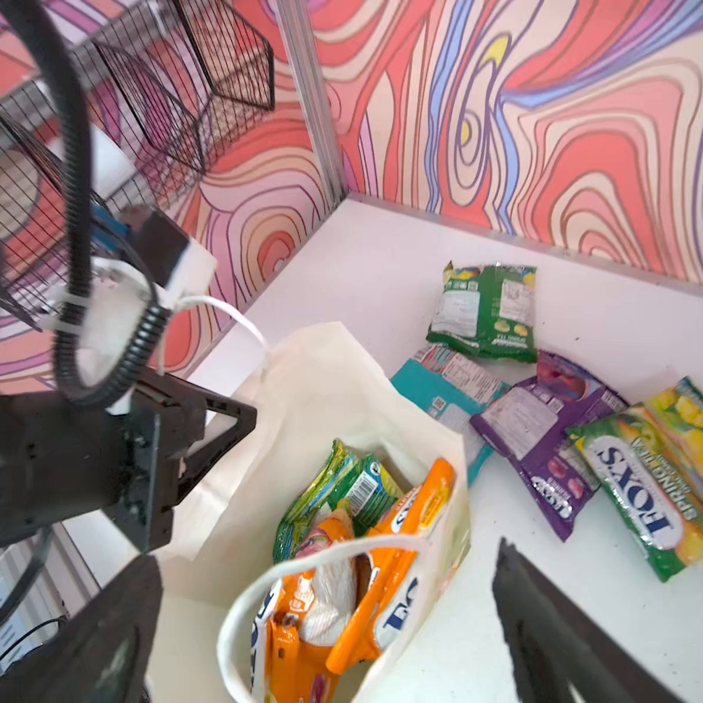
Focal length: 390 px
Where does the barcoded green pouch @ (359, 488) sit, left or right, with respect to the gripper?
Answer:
Right
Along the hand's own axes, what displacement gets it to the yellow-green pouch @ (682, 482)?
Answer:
Right: 32.8 centimeters; down: 17.5 centimeters; forward: 21.5 centimeters
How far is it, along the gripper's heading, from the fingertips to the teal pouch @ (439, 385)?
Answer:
~34.8 centimeters
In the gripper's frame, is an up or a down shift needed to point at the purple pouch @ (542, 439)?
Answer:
Down
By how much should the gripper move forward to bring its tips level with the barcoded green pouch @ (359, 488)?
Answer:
~20.1 centimeters
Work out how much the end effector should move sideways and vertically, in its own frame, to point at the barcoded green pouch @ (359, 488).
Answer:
Right: 3.0 centimeters; down: 17.1 centimeters
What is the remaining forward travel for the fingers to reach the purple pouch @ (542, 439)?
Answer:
~26.8 centimeters
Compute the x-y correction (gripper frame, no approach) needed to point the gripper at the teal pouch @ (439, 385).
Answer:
Right: 13.6 centimeters; down: 15.9 centimeters
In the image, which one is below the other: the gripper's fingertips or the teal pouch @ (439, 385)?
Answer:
The gripper's fingertips
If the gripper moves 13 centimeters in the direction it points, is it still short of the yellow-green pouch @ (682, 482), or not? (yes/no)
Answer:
Yes
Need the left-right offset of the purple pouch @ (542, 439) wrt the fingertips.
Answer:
Right: 22.5 centimeters
